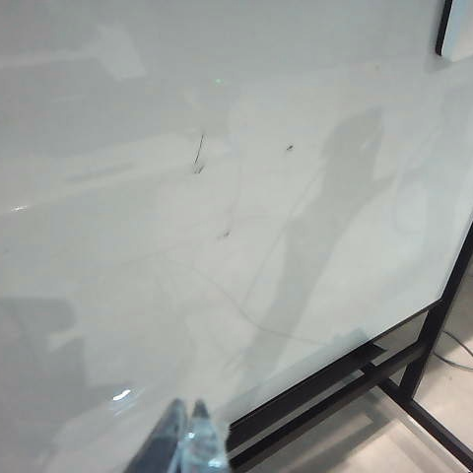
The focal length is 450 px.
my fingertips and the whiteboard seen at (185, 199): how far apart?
0.364 m
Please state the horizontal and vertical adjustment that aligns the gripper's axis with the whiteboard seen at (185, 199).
left 0.041 m, down 0.105 m
